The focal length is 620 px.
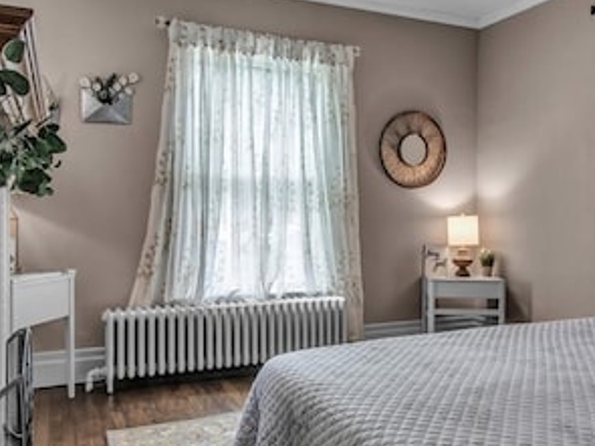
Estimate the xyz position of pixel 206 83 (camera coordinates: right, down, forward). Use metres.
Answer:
(-0.58, -0.90, 4.09)

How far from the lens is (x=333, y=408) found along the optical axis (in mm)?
1551

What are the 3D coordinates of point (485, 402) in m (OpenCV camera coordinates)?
(0.48, 0.46, 1.54)

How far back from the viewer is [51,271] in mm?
3731

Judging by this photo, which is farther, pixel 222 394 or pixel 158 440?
pixel 222 394

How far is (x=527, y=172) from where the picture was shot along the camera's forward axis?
452cm

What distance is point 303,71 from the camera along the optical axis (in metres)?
4.36

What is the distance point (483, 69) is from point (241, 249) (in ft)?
8.22

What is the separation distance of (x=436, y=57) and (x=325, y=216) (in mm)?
1642

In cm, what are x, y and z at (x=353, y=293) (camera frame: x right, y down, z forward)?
(42, 52, 446)

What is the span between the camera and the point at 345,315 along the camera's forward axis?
444 cm

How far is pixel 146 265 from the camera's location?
397 cm

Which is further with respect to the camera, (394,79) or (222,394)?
(394,79)

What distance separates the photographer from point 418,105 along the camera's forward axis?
15.9 feet

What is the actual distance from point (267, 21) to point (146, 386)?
2.56 metres

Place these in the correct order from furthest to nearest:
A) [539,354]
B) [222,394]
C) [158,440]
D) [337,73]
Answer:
[337,73], [222,394], [158,440], [539,354]

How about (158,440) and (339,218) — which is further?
(339,218)

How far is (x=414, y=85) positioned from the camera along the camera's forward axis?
4828 mm

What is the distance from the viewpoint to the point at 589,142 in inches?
157

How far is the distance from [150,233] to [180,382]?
988mm

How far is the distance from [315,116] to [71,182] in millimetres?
1671

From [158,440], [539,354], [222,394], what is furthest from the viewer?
[222,394]

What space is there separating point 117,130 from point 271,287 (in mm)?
1423
